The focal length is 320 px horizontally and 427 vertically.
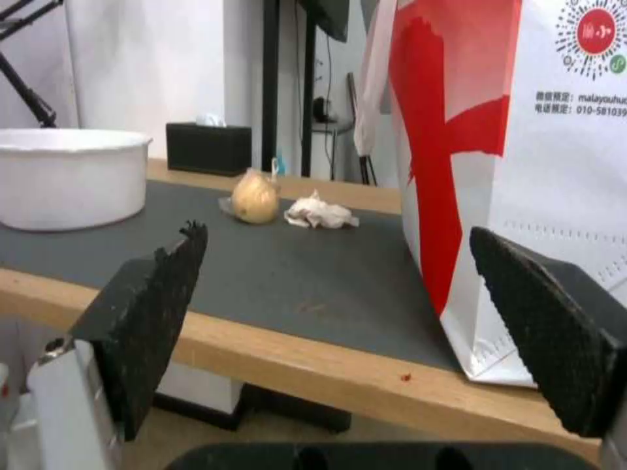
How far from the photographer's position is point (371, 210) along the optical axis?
64.3cm

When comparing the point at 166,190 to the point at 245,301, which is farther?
the point at 166,190

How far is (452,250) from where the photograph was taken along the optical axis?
0.263 metres

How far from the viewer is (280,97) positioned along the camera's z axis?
1.416 meters

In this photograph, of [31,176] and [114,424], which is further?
[31,176]

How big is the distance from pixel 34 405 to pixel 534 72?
0.910 ft

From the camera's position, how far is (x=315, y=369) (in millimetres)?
256

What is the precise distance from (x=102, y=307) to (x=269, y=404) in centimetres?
131.4

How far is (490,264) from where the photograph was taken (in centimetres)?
10.9

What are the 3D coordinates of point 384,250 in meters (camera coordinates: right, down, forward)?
(0.104, 0.023, 0.468)

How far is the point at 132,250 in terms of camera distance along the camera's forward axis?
414 millimetres

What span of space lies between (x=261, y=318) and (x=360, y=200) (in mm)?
456

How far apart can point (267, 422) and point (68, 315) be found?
104.8 centimetres

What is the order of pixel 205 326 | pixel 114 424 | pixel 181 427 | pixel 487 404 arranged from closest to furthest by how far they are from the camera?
pixel 114 424
pixel 487 404
pixel 205 326
pixel 181 427

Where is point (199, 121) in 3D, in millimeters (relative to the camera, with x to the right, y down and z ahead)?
(-322, -230, 900)

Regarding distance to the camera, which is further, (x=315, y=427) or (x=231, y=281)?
(x=315, y=427)

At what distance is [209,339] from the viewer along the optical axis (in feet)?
0.909

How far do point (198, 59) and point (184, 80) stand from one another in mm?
67

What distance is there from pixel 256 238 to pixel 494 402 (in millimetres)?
338

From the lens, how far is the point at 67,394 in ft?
0.198

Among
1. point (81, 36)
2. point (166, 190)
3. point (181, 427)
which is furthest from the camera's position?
point (181, 427)

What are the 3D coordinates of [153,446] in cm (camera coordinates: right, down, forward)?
(-56.6, 57.8, 111.8)

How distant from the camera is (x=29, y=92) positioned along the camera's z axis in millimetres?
885
